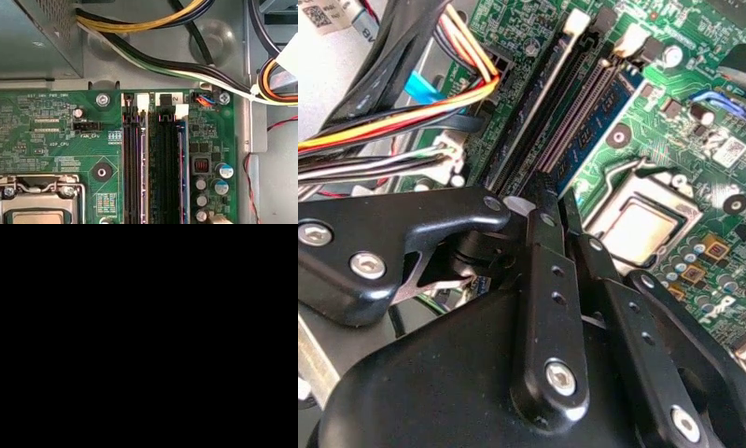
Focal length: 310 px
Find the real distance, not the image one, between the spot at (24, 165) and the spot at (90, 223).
Roughly 5.3 cm in a straight line.
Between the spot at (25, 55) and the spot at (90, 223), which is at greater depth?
That would be the spot at (90, 223).
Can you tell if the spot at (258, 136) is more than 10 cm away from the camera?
Yep.
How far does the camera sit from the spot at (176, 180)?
17.4 cm from the camera.
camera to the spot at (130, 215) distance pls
Looks like 16.7 cm.
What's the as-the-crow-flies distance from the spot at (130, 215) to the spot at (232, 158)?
Straight line: 7.0 cm.
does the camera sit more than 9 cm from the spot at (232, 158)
Yep.
